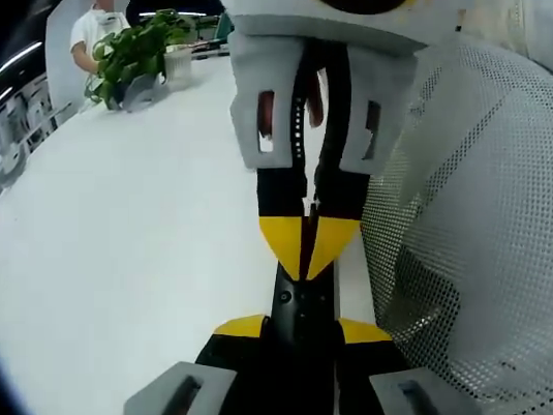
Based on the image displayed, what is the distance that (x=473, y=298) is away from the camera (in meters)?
0.086

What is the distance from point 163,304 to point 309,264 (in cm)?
10.5

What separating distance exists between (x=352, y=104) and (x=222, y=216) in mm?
141

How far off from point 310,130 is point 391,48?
250 millimetres

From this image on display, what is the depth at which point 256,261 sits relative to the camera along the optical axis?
0.155 meters

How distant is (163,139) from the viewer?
0.301 meters

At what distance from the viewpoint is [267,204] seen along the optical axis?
0.336 feet

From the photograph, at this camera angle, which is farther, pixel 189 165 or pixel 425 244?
pixel 189 165

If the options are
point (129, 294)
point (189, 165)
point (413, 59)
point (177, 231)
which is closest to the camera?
point (413, 59)

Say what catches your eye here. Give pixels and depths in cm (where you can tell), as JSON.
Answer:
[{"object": "slim black remote control", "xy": [301, 305], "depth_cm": 11.8}, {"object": "white tabletop", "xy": [117, 254]}, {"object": "pale perforated mesh basket", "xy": [499, 254]}]

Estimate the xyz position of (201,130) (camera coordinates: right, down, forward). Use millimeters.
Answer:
(-120, -118, 313)

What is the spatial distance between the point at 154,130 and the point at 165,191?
7.76 inches

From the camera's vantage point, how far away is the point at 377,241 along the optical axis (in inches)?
7.43

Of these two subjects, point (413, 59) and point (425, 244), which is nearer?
point (413, 59)

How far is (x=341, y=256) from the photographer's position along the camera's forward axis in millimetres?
157

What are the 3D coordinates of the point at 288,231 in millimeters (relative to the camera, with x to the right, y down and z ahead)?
(6, 12, 107)

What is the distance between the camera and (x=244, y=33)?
68 mm

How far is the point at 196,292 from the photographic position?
0.448 ft
